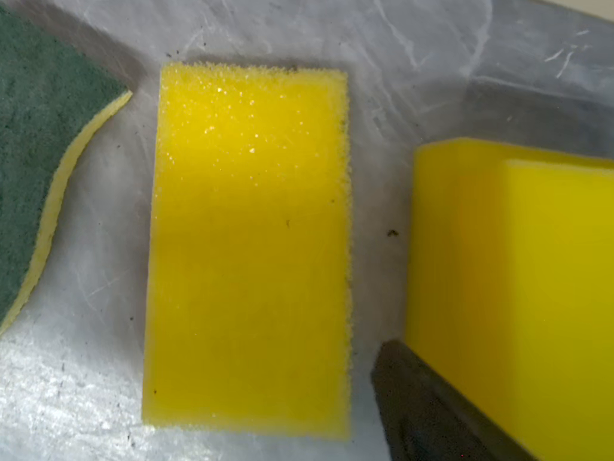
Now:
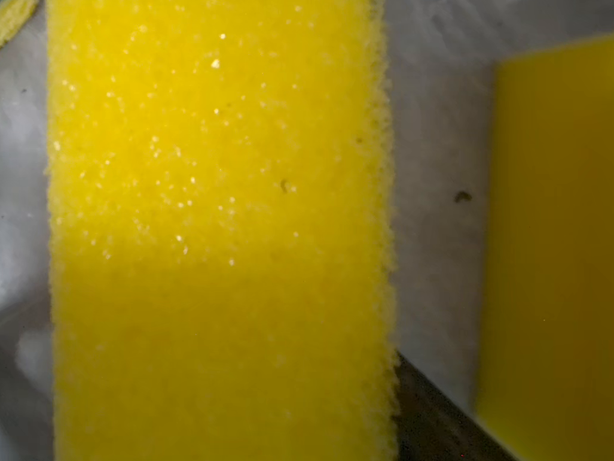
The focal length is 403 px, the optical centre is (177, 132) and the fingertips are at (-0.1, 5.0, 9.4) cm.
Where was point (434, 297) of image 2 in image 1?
[375, 299]
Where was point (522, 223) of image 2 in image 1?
[422, 249]
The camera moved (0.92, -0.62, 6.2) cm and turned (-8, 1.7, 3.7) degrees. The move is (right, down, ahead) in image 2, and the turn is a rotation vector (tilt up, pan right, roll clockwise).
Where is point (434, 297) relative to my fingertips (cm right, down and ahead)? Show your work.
In image 1: (375, 299)
Lens distortion: small
With the camera's turn undone = (375, 299) rotated by (8, -1.7, -3.7) degrees = (360, 223)
Shift in x = 360 - 434 = -74 px
Pixels from centre = 360 - 177 = 183 px
Depth = (focal length · move right - pixels from centre · move ahead) / shift = (403 · 0.92 - 183 · 6.2) / (-74) = (370.76 - 1134.6) / (-74) = -763.84 / (-74) = 10.3 cm
Right of the camera ≈ 6.6 cm
Down from the camera ≈ 4.0 cm
Offset = (right, down, depth) - fingertips = (6.6, 4.0, 10.3) - (-0.1, 5.0, 9.4) = (6.7, -1.0, 0.9) cm
Would closing now pinch that exact spot? no
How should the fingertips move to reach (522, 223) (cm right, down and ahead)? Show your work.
In image 1: (422, 249)
Lens distortion: small
With the camera's turn undone = (422, 249) rotated by (8, -1.7, -3.7) degrees = (405, 174)
Shift in x = 405 - 522 = -117 px
Pixels from centre = 405 - 177 = 228 px
Depth = (focal length · move right - pixels from centre · move ahead) / shift = (403 · 0.92 - 228 · 6.2) / (-117) = (370.76 - 1413.6) / (-117) = -1042.84 / (-117) = 8.9 cm
Right of the camera = (x - centre x) · depth / focal length = (522 - 177) · 8.9 / 403 = 7.6 cm
Down from the camera = (y - centre y) · depth / focal length = (223 - 132) · 8.9 / 403 = 2.0 cm
Offset = (right, down, depth) - fingertips = (7.6, 2.0, 8.9) - (-0.1, 5.0, 9.4) = (7.7, -3.0, -0.5) cm
Would closing now pinch that exact spot? no
